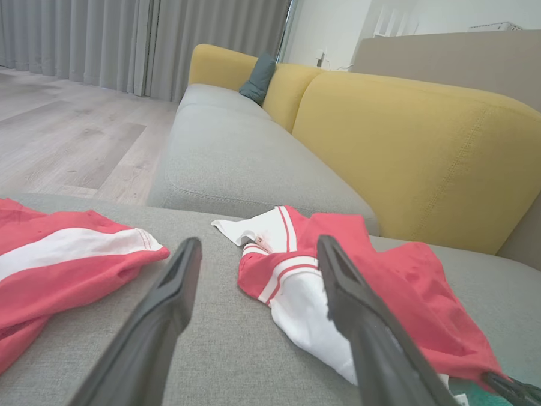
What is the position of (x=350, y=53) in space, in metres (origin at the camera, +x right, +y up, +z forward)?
(0.484, 0.908, 1.847)

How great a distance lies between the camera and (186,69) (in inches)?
133.44

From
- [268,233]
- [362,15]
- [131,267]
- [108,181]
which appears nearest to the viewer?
[131,267]

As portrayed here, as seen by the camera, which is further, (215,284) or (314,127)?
(314,127)

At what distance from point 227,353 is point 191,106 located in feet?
4.52

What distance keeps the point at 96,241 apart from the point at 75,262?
0.093ft

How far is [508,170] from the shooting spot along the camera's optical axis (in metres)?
0.66

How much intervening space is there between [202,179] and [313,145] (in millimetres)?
803

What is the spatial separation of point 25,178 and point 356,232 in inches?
51.14

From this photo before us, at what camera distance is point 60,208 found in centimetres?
36.5

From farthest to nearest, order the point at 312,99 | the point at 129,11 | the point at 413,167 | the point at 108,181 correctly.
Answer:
1. the point at 129,11
2. the point at 312,99
3. the point at 108,181
4. the point at 413,167

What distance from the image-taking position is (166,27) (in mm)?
3178

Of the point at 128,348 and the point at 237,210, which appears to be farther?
the point at 237,210

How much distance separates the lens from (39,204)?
0.36 m

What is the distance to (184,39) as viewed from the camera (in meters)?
3.27

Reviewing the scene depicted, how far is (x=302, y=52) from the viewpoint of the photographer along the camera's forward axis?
269.1 cm

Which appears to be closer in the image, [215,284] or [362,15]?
[215,284]

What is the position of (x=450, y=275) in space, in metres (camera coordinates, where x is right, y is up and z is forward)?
(0.271, -0.110, 0.443)

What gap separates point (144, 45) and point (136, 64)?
0.705 feet

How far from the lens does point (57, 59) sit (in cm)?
304.4

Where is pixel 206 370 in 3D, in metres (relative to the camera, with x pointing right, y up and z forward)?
(-0.047, -0.125, 0.207)

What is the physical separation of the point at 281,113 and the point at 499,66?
110.7cm

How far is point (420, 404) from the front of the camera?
5.3cm
